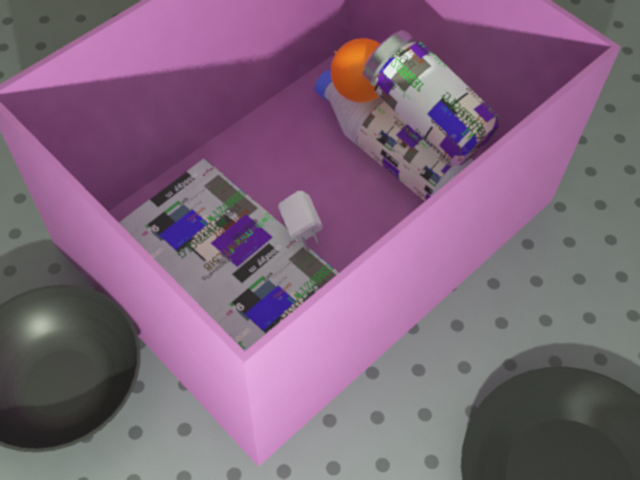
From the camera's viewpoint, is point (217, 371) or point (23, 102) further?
point (23, 102)

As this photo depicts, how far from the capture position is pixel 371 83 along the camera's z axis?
77.7 centimetres

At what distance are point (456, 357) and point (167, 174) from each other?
0.345 metres

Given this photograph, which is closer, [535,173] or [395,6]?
[535,173]

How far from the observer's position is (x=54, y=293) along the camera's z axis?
75.7 cm

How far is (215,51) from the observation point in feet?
2.636

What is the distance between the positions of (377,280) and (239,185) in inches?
11.41

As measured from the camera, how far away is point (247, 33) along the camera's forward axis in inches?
32.34

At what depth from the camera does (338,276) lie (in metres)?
0.565

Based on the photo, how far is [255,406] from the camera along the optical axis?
0.606 metres

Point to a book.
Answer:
[227, 253]

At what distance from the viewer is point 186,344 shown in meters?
0.634

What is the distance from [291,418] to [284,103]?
1.229 feet

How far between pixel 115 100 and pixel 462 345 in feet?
1.256

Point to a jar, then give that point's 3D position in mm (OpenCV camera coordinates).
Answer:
(430, 98), at (96, -123, 738)

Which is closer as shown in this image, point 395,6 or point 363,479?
point 363,479

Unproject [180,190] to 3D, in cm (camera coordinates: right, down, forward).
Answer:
(-13.7, -4.9, 83.5)

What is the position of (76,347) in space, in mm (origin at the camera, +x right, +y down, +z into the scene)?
(-220, 97, 768)

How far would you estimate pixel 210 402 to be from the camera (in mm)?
706
